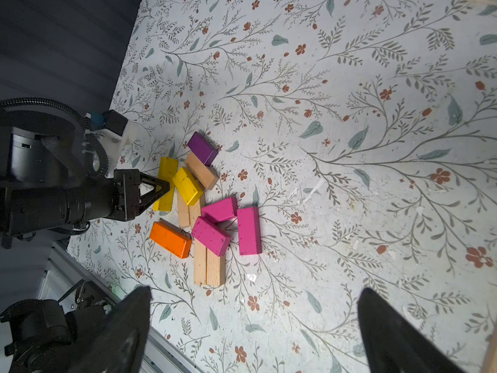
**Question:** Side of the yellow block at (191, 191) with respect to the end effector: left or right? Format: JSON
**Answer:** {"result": "left"}

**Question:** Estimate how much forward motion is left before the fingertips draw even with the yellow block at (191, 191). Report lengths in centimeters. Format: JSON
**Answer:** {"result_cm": 25.5}

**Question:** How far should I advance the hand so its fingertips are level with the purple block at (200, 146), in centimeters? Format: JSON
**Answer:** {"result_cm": 31.3}

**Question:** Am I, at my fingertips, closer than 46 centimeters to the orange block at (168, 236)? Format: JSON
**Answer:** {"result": true}

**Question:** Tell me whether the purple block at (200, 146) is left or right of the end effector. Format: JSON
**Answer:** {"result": "left"}

